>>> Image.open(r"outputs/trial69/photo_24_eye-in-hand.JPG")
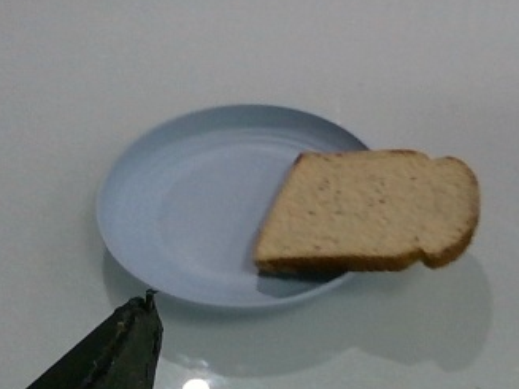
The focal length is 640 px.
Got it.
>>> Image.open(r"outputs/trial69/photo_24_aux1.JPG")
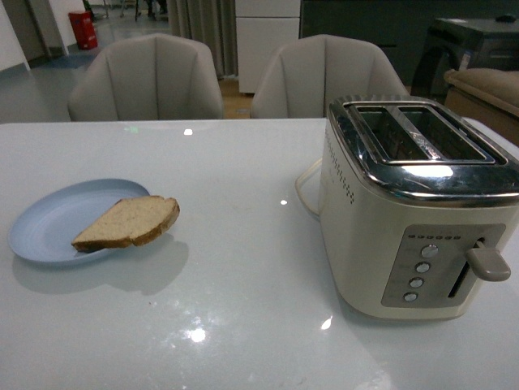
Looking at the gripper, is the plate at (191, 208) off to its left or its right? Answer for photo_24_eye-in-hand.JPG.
left
